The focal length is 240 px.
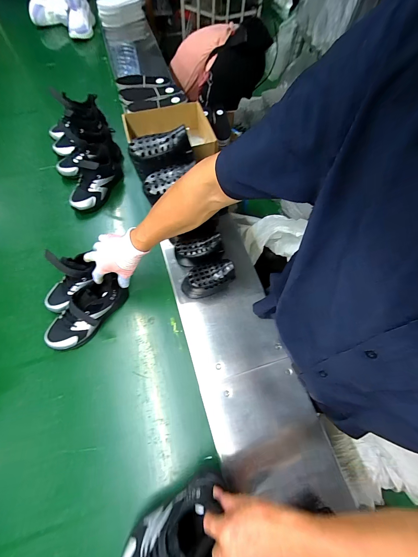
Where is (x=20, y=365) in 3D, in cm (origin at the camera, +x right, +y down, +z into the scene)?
(-46.1, 21.3, 59.8)

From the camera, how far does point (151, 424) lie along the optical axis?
0.56 meters

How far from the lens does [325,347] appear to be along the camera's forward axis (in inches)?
13.68

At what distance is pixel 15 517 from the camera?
486mm

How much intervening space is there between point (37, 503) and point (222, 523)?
0.41 metres

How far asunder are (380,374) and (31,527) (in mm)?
694

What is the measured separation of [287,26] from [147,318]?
1.96 m

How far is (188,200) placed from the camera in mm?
395

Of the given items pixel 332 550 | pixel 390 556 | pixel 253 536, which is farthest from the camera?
pixel 253 536

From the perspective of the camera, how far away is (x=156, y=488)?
516 mm

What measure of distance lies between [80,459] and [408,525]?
0.58m

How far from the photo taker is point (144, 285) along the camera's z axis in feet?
2.33

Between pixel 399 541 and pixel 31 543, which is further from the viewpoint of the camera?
pixel 31 543

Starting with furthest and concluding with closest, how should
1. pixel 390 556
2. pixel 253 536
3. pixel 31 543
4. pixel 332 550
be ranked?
pixel 31 543 → pixel 253 536 → pixel 332 550 → pixel 390 556

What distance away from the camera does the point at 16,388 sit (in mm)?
576

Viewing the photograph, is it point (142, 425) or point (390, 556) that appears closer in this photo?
point (390, 556)

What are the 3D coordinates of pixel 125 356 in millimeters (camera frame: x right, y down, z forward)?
(-214, 198, 623)

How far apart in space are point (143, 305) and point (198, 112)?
72.3cm

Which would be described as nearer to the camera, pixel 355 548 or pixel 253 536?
pixel 355 548

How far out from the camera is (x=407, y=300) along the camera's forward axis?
210 millimetres

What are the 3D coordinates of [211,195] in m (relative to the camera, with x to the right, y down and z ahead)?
(0.004, -0.133, 0.391)

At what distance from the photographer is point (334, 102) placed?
208mm

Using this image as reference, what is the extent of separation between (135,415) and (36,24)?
1877 mm
